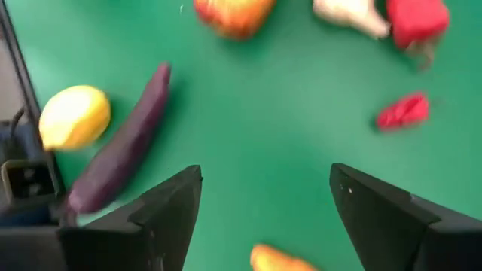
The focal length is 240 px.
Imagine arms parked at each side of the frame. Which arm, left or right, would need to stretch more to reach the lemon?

Right.

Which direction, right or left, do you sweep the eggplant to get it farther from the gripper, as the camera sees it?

Left.

